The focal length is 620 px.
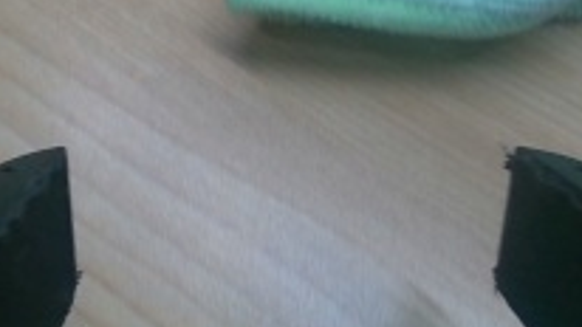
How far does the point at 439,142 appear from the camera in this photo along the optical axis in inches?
6.14

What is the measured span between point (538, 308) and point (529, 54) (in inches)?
3.72

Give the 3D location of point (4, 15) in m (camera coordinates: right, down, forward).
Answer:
(-0.084, -0.044, 0.172)

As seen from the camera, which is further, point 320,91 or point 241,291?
point 320,91

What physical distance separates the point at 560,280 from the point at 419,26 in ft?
0.266

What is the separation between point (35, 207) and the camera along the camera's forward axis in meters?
0.078

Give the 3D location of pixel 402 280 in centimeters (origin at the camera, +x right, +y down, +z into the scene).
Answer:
(2.4, 2.6, 14.0)

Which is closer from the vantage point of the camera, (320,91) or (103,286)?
(103,286)

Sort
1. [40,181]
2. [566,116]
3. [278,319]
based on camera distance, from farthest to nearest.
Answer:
[566,116]
[278,319]
[40,181]

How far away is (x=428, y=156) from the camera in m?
0.154

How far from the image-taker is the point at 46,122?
0.156m

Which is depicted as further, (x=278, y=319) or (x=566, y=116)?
(x=566, y=116)

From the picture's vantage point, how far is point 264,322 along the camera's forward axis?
13.4 cm

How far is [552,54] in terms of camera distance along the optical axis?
0.169 metres

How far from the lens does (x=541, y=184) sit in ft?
0.298

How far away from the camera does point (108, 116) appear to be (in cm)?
15.7

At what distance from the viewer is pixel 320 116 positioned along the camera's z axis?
15.8 cm

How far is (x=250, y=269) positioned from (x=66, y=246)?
0.056 metres

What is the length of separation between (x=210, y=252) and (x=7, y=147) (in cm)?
6.1

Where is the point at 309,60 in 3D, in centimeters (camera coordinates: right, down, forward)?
(0.5, -2.8, 16.7)

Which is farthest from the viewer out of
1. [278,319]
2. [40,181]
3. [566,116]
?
[566,116]

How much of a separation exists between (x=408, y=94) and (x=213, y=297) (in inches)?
2.84

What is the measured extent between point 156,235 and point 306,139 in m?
0.044
